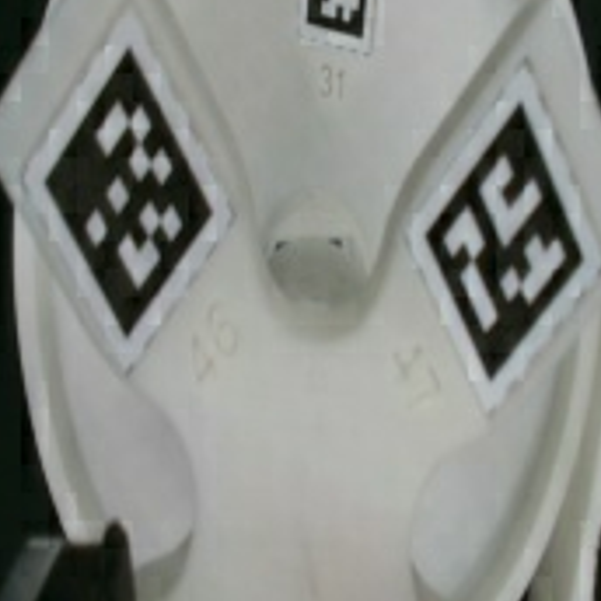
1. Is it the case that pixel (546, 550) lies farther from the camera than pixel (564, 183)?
Yep.
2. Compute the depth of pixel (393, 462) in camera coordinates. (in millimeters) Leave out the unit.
99
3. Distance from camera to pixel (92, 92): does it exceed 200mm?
Nope.
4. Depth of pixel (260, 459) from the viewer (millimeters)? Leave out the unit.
100
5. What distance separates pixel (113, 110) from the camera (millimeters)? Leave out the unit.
92
